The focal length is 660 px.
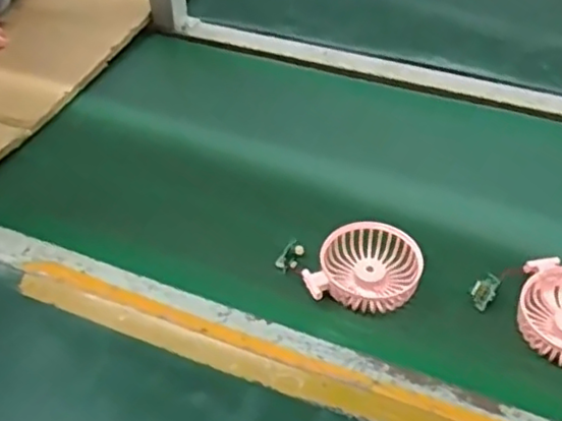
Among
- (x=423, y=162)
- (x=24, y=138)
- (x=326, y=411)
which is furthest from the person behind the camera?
(x=423, y=162)

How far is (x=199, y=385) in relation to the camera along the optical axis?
0.541 meters

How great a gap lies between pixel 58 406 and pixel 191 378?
10.8 cm

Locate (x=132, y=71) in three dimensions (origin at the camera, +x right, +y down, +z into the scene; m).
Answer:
(-0.199, -0.187, 0.893)

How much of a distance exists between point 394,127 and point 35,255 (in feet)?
1.517

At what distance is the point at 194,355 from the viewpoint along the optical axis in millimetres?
562

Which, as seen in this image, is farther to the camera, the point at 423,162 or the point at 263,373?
the point at 423,162

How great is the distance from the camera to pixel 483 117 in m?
0.806

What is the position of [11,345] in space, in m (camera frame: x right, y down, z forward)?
(-0.234, 0.117, 0.576)

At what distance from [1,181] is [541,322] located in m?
0.568

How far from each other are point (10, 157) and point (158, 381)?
35.1 cm

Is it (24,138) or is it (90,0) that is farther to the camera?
(90,0)

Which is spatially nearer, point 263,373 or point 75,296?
point 263,373

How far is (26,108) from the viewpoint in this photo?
79.3cm

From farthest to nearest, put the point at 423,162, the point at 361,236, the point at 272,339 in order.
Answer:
the point at 423,162
the point at 361,236
the point at 272,339

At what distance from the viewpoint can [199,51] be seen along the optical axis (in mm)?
905

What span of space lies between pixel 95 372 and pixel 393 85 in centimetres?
50.0

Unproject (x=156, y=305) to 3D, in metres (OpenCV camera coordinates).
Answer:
(-0.113, 0.086, 0.599)

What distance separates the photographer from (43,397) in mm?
540

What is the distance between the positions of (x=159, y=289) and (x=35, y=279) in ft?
0.393

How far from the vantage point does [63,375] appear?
1.823ft

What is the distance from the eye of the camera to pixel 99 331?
0.588 metres

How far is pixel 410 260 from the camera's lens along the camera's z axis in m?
0.616
